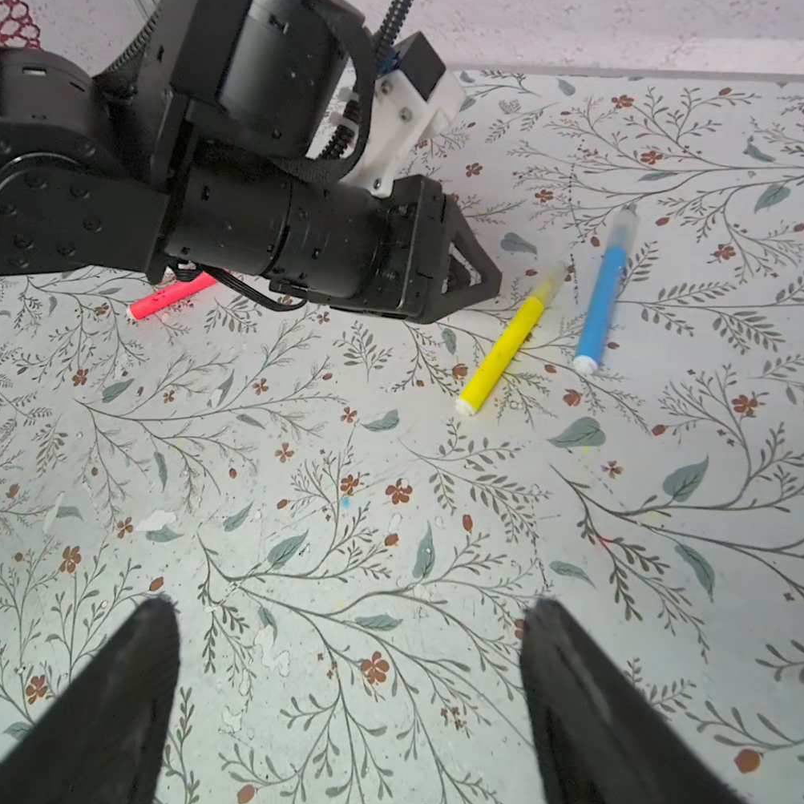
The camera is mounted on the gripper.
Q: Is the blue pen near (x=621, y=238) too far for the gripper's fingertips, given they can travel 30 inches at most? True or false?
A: false
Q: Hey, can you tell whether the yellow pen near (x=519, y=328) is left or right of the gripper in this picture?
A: right
